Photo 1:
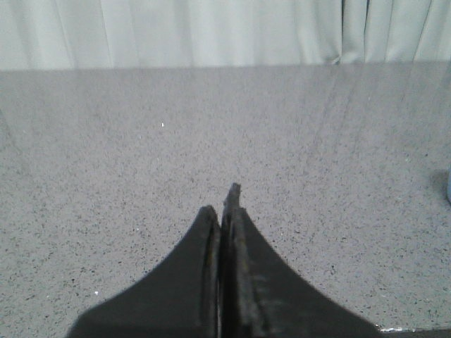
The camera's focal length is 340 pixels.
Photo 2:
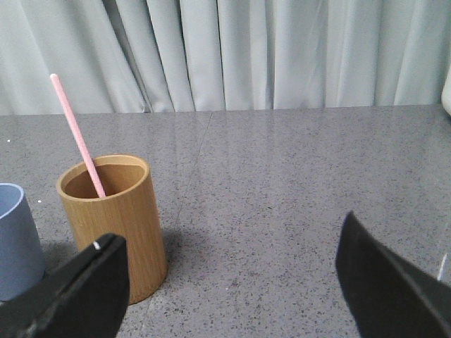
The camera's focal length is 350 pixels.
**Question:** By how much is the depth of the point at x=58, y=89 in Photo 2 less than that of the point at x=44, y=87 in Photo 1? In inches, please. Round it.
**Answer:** 15 inches

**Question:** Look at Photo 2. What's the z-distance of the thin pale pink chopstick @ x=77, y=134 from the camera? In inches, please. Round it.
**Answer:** 14 inches

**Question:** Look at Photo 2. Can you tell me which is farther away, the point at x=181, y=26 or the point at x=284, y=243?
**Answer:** The point at x=181, y=26

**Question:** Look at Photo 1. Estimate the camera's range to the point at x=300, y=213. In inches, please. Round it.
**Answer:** 15 inches

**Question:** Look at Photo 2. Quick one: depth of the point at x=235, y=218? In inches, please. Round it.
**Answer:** 18 inches

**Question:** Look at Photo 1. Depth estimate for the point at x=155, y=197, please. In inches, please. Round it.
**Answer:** 17 inches

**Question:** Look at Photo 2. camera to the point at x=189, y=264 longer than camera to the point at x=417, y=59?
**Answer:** No

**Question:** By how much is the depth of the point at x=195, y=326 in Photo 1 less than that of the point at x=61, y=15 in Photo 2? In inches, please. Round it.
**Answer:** 26 inches

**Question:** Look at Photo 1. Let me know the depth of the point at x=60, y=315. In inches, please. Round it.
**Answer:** 12 inches

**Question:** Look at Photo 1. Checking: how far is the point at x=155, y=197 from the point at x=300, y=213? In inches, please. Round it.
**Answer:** 7 inches

